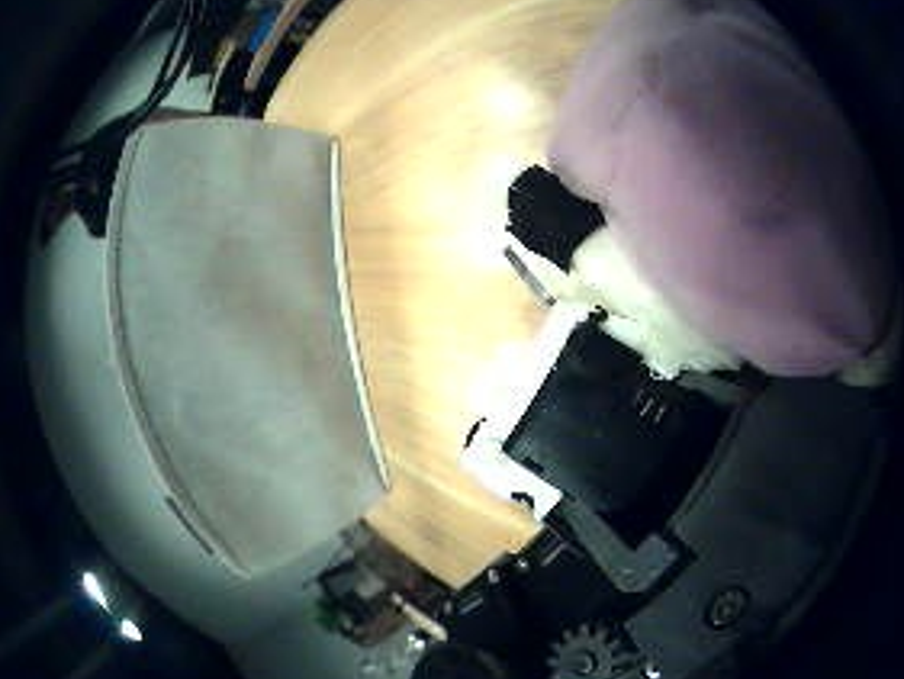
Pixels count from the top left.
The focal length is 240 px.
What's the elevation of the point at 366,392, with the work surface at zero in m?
0.000
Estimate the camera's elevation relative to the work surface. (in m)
0.087
